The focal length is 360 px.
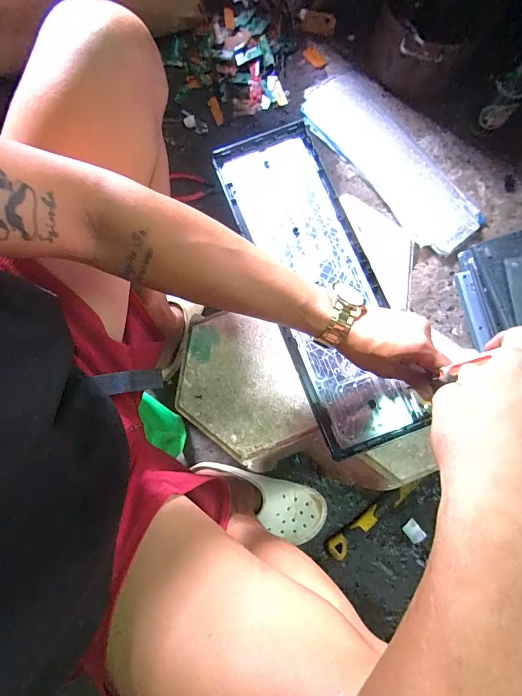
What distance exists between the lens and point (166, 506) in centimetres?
40.0

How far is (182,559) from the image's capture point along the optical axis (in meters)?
0.337

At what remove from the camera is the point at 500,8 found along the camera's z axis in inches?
24.48

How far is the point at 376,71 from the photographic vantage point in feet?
2.573

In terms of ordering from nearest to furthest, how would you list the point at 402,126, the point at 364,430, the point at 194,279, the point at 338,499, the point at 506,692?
the point at 506,692 → the point at 194,279 → the point at 364,430 → the point at 338,499 → the point at 402,126

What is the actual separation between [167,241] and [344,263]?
269 millimetres

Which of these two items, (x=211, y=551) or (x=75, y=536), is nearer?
(x=75, y=536)

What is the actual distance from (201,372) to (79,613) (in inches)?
10.75

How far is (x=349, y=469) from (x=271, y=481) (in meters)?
0.159

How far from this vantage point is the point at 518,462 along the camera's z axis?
176mm

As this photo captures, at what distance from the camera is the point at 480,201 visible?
2.522 feet

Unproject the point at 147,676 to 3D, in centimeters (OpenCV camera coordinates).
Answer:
(-8.6, 24.9, 27.0)

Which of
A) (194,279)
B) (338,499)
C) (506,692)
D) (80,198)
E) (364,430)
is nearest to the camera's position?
(506,692)

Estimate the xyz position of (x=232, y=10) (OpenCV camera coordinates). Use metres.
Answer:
(-0.066, -0.781, 0.824)

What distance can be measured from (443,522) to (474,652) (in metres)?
0.048

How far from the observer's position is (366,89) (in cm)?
80.0

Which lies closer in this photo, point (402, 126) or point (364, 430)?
point (364, 430)

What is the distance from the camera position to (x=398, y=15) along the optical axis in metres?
0.722

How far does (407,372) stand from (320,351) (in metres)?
0.128

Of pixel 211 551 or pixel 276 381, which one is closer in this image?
pixel 211 551

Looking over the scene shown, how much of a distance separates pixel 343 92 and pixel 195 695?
1.018 m

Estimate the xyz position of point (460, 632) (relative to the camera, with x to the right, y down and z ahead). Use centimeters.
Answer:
(8.4, 12.0, 15.0)

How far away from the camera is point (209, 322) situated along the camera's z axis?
484 millimetres
